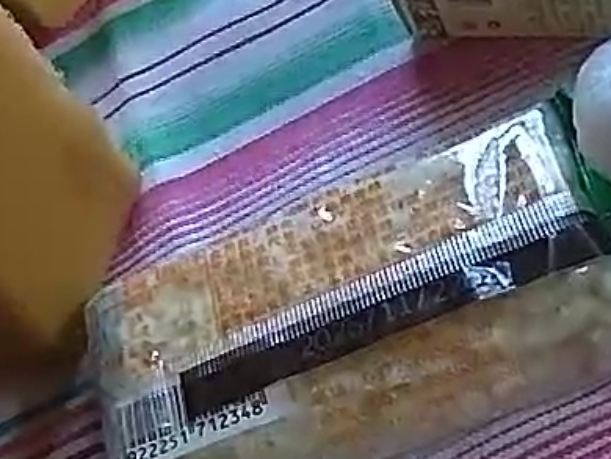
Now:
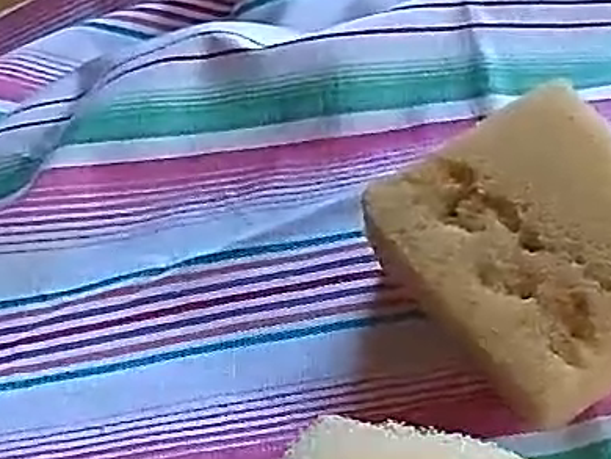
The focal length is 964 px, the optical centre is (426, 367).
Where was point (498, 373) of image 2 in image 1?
out of view
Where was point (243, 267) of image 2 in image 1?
out of view
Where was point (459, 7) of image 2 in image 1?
out of view
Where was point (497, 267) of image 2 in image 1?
out of view
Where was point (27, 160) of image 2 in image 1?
out of view
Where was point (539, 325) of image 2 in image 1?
out of view
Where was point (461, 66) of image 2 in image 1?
out of view
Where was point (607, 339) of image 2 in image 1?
out of view
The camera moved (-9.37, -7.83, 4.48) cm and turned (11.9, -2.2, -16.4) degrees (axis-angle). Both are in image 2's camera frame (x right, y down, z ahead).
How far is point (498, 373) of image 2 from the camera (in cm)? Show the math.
Match in image 1: out of view, so can't triangulate
Depth ≈ 20.5 cm
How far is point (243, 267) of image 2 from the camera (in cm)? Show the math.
Match in image 1: out of view, so can't triangulate
Depth ≈ 26.0 cm
